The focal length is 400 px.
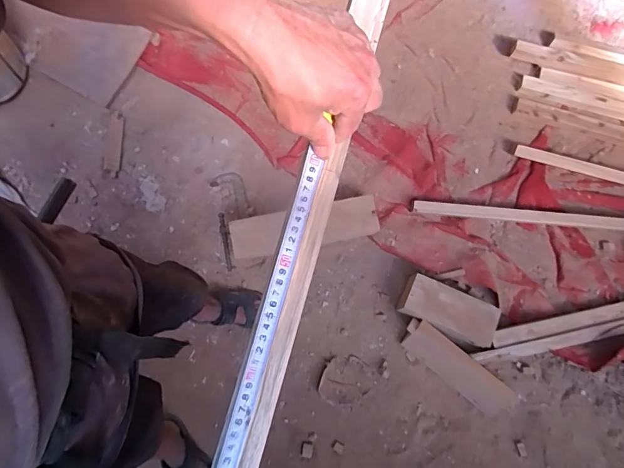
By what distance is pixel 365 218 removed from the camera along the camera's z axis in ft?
3.935

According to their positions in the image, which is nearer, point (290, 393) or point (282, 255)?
point (282, 255)

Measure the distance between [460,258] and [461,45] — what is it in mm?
803

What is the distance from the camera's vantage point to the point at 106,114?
4.464 ft

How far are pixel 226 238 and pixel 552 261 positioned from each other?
1.071 meters

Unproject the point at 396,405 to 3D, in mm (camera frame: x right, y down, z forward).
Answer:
(252, 512, 1185)

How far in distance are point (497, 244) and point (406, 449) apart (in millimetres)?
701

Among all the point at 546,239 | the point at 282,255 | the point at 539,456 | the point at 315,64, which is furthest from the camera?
the point at 546,239

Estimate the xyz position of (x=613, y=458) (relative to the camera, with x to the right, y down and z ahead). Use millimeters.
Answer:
(883, 659, 1160)

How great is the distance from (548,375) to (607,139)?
0.829m

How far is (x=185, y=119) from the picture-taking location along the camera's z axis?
1.377 meters

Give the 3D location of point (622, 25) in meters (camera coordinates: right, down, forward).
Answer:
(1.162, -0.780, 1.483)

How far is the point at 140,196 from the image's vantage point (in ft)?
4.441

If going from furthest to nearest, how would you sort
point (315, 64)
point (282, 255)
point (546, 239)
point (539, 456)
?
point (546, 239) > point (539, 456) > point (282, 255) > point (315, 64)

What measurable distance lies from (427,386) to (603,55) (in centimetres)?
132.0

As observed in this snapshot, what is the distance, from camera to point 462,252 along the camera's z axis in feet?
4.247

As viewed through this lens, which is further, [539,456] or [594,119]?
[594,119]

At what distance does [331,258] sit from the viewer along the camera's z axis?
52.18 inches

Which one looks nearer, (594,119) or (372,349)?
(372,349)

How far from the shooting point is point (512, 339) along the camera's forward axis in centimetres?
119.5

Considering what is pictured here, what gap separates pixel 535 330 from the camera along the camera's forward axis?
1214 mm

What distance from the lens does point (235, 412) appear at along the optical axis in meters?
0.329

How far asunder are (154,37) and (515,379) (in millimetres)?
1636
